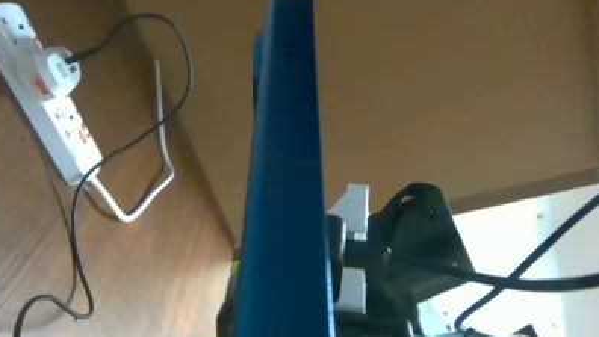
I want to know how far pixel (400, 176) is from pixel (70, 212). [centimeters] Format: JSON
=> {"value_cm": 62.7}
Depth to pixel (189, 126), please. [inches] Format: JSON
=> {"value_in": 38.3}
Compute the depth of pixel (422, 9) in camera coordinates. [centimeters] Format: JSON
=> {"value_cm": 83.2}
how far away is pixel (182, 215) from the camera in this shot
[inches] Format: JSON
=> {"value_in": 33.4}
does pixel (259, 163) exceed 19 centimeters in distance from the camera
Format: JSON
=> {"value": false}
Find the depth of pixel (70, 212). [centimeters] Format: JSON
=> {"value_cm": 55.0}
